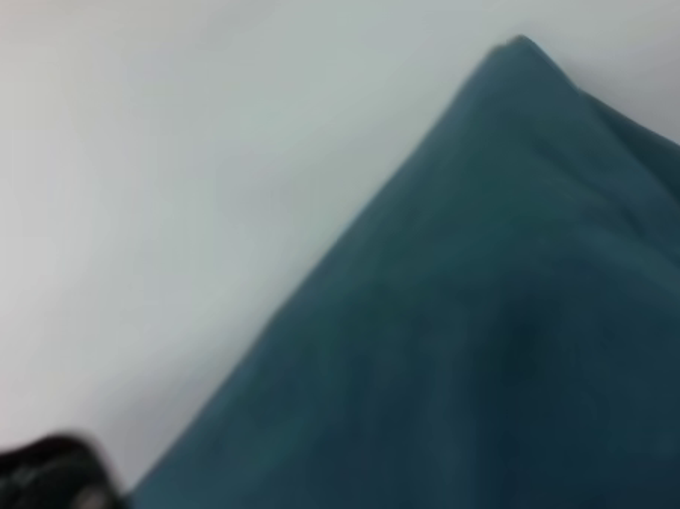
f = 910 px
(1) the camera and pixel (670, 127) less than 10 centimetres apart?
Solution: No
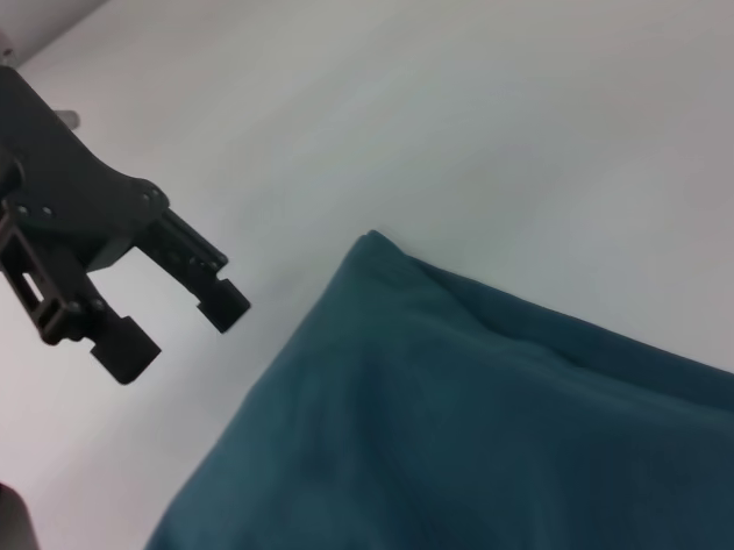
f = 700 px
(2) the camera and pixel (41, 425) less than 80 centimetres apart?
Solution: Yes
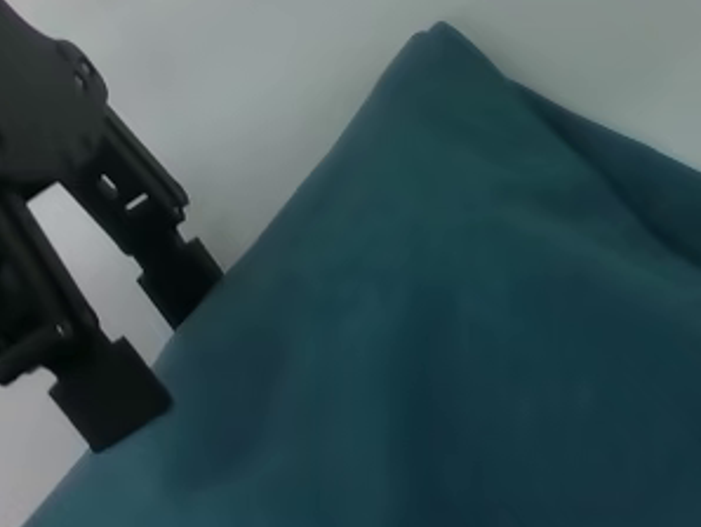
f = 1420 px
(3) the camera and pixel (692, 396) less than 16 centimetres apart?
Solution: No
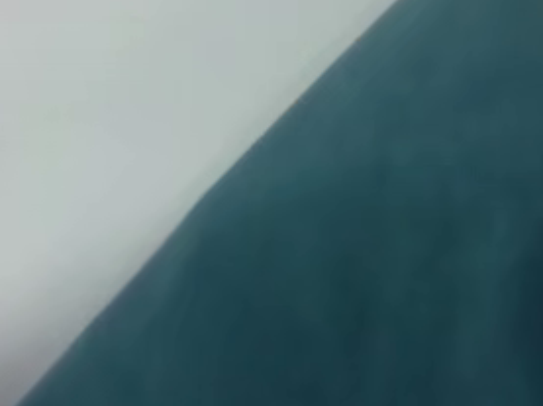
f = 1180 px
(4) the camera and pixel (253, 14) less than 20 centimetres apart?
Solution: No
